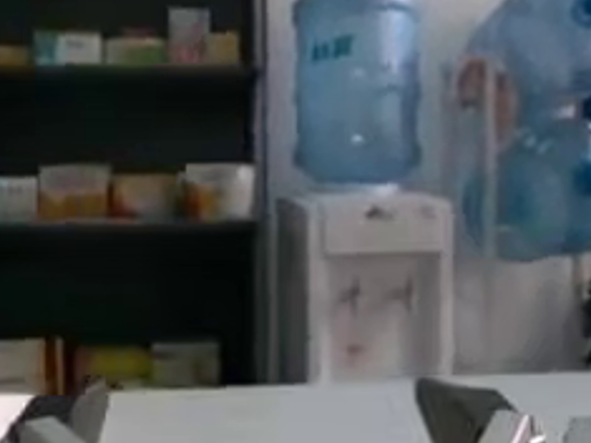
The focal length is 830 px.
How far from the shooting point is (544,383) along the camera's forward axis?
0.667m

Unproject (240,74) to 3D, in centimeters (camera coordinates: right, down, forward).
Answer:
(-11.5, -29.6, 166.6)

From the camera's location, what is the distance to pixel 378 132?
166.2 centimetres

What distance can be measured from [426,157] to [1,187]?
3.126 ft

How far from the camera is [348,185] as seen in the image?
1.680 m

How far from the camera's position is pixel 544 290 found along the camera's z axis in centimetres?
206.8

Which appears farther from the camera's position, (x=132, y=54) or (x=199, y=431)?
(x=132, y=54)

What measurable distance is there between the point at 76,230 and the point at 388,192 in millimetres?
626

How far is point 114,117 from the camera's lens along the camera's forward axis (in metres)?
1.824

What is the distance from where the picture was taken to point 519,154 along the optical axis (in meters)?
1.717

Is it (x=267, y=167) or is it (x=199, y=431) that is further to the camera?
(x=267, y=167)

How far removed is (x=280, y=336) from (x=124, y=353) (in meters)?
0.347

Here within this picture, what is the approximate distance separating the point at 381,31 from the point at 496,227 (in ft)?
1.536

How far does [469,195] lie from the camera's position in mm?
1835

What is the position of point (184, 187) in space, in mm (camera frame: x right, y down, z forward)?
(-238, -73, 1750)

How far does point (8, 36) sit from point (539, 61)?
3.653 ft

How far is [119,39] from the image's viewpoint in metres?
1.700

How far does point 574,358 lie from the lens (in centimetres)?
206.6

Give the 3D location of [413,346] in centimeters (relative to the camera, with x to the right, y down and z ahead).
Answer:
(22.8, 24.4, 166.5)

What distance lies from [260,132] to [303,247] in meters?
0.332
